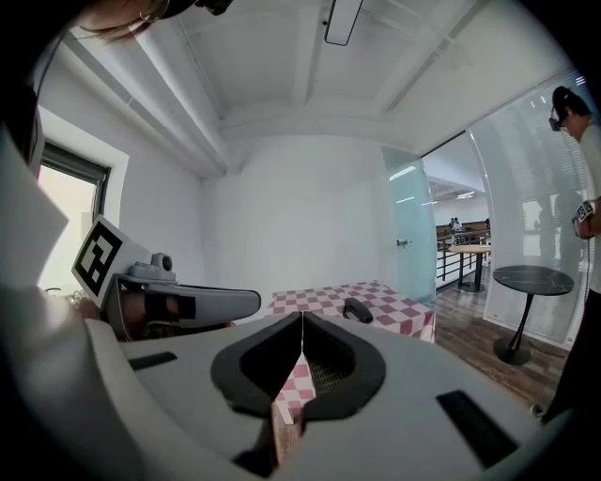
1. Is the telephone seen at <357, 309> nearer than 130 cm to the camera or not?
yes
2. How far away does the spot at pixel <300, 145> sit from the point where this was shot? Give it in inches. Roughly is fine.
62 in, roughly.
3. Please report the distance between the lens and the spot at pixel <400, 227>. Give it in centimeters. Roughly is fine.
Roughly 163 cm from the viewpoint.
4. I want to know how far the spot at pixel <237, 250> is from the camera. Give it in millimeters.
Estimated at 1532 mm.
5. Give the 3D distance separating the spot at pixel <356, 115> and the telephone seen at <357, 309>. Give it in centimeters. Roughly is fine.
Roughly 282 cm.
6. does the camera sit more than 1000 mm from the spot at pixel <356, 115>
yes
